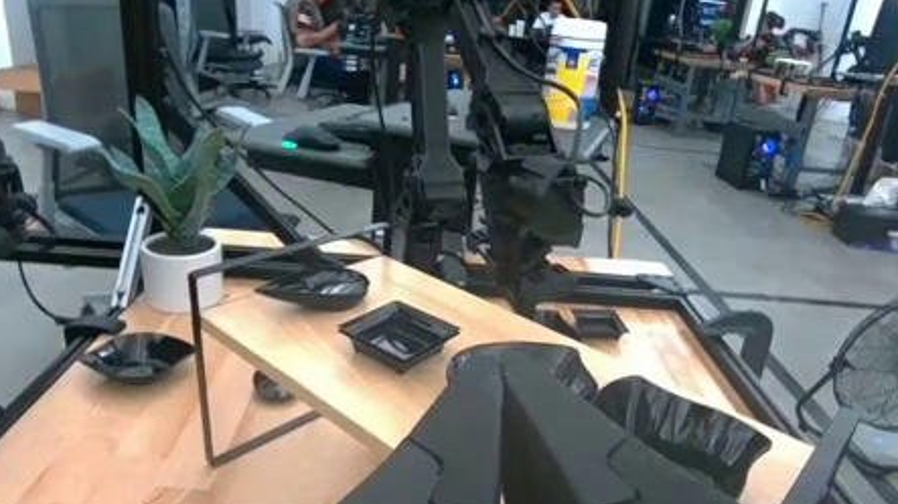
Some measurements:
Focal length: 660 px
What distance along the pointing axis separates the jaws from the square black plate @ (396, 334) (inches)? Roughly is fine. Don't use digits. twelve inches
Gripper pointing at the square black plate @ (396, 334) with under 2 inches of offset from its axis? Write 1 for yes and 0 for no. 0
